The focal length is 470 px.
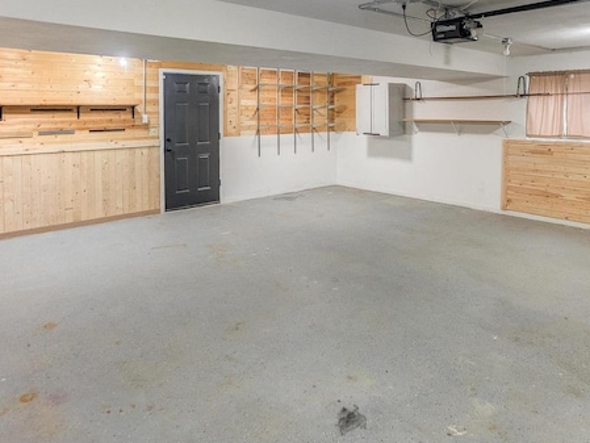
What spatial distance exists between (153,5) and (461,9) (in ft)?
7.67

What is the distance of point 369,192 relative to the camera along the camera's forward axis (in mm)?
8564

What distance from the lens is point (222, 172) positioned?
7714 millimetres

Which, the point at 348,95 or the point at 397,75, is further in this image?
the point at 348,95

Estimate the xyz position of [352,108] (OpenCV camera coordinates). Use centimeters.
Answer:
(113, -219, 899)

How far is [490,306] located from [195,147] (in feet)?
17.0

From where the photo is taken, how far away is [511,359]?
2.73m

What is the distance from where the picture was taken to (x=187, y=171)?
7283mm

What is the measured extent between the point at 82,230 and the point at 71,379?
378 centimetres

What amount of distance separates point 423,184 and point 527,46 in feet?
9.50

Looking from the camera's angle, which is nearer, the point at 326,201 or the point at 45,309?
the point at 45,309

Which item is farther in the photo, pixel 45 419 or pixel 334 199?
pixel 334 199

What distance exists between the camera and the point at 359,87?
813 centimetres

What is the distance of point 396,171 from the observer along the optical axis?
8288 mm

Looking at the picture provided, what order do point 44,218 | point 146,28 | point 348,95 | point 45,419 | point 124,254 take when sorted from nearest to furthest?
point 45,419
point 146,28
point 124,254
point 44,218
point 348,95

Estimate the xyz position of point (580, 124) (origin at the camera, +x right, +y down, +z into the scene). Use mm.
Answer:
(3693, -1258, 5776)

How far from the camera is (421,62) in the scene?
499 centimetres

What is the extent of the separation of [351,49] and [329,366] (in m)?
2.96

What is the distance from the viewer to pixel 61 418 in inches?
93.6

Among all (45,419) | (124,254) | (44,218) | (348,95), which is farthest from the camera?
(348,95)

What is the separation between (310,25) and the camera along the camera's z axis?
404 cm

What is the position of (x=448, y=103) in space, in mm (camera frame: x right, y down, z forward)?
(2457, -1888, 7277)

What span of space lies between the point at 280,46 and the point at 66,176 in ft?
12.0
